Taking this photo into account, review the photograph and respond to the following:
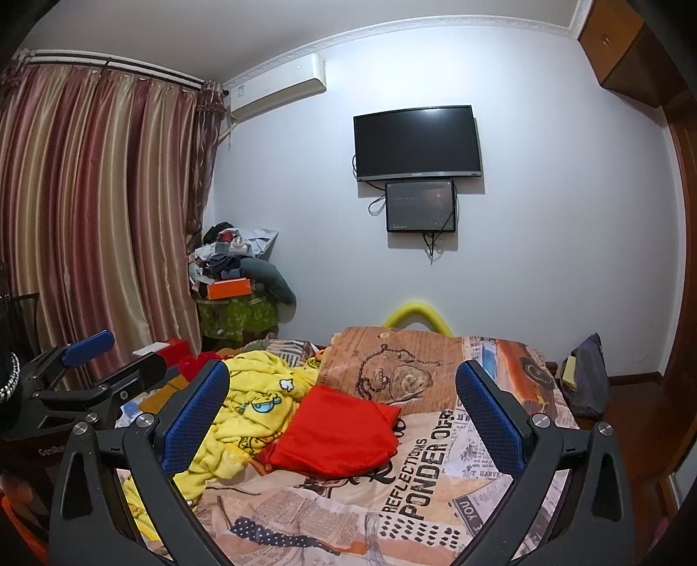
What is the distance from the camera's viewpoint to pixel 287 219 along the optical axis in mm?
1674

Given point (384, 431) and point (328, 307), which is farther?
point (328, 307)

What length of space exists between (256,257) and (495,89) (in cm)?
175.9

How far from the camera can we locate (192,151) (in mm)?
1575

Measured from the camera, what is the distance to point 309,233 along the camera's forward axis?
5.352ft

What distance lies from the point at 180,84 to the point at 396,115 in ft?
5.423

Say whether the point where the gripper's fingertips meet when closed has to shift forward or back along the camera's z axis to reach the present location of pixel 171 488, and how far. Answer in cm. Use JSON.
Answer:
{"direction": "back", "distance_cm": 8.5}

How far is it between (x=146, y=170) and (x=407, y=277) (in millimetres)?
1750

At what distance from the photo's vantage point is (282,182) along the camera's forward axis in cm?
163.8

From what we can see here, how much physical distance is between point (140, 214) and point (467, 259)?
191.8cm

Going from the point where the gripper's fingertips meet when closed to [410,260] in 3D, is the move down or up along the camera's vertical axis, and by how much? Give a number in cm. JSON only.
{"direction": "up", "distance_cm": 19.2}

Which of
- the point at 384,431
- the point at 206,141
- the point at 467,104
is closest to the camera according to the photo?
the point at 384,431

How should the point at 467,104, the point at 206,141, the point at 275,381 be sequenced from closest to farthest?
the point at 275,381, the point at 467,104, the point at 206,141

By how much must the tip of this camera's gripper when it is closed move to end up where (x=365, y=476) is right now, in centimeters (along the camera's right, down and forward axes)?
(4.2, 28.8, 24.9)

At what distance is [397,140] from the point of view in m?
1.253

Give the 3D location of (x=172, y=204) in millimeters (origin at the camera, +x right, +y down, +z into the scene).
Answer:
(-1109, -553, 1446)

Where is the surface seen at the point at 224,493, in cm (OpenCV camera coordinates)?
(-20.3, 35.5, 33.0)

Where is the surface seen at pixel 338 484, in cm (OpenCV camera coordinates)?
(-0.4, 32.8, 36.0)

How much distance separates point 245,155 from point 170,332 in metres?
1.349

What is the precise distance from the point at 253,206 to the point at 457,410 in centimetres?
174.9

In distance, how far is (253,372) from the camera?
2.101ft

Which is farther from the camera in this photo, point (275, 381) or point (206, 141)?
point (206, 141)

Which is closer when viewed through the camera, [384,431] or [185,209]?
[384,431]

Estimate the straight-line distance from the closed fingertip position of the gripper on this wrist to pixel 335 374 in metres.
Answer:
0.577

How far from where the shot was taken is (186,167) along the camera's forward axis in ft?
5.076

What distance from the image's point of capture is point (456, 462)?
1.163ft

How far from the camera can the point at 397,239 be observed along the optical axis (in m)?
1.431
